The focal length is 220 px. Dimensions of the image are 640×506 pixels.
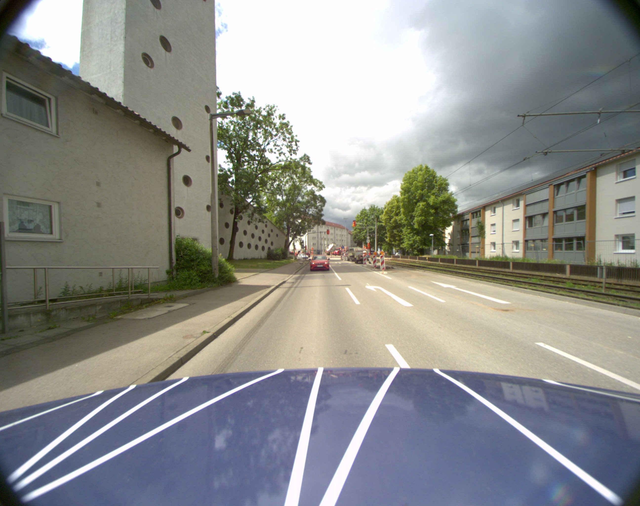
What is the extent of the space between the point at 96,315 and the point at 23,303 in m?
1.79

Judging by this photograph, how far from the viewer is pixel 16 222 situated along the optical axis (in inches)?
208

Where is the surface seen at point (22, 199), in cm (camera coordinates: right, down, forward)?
(-700, -131, 526)

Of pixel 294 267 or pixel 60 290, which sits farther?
pixel 294 267

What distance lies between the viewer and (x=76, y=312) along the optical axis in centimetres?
510

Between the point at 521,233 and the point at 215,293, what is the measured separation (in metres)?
33.3

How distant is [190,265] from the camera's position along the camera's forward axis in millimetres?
9676

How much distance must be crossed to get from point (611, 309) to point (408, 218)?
3907cm

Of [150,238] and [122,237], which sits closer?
[122,237]

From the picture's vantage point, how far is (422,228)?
4058cm

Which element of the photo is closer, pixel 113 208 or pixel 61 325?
pixel 61 325

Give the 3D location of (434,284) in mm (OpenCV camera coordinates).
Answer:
(5607, 1414, 11112)

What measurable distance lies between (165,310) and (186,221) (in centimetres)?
1668

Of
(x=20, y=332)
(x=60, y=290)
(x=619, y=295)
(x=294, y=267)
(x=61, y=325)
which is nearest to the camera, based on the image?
(x=20, y=332)

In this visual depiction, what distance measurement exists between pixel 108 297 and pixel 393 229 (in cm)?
4999

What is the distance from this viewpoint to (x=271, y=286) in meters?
10.8

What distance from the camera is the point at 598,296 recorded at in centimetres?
830

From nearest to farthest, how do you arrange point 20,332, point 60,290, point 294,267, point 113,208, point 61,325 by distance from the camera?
point 20,332 < point 61,325 < point 60,290 < point 113,208 < point 294,267

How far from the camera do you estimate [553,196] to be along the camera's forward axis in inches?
850

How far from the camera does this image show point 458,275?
16.0 metres

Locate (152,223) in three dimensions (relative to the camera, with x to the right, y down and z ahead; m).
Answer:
(-6.52, -1.23, 8.69)

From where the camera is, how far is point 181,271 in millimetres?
9702

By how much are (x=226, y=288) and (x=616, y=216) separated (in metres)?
27.6
